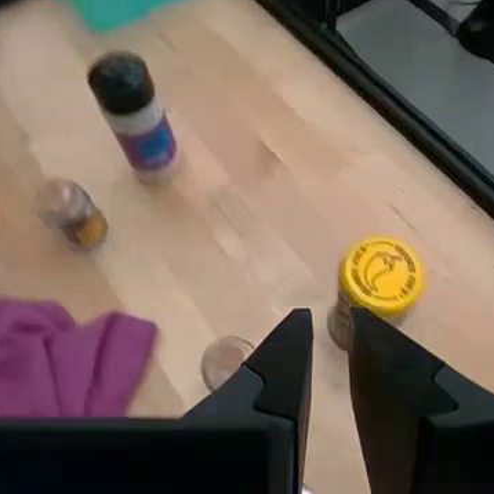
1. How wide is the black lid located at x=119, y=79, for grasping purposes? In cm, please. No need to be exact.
4
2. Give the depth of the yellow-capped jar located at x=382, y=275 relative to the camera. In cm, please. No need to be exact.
26
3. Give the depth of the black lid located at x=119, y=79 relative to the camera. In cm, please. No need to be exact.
32
